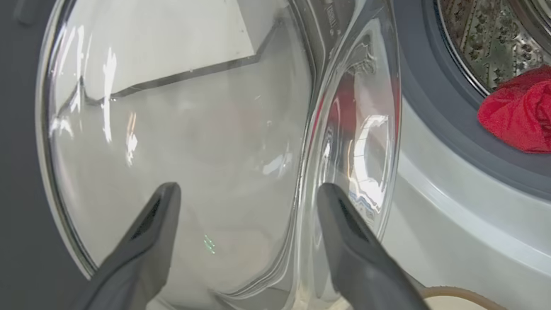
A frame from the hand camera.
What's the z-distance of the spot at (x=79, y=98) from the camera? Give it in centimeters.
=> Approx. 14.8 centimeters
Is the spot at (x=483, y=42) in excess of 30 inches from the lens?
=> No
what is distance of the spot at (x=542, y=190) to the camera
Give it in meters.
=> Approx. 0.337 meters
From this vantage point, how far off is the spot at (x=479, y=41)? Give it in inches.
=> Approx. 20.9 inches
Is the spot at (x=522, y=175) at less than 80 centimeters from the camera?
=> Yes
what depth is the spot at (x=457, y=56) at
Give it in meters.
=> Approx. 0.418 meters
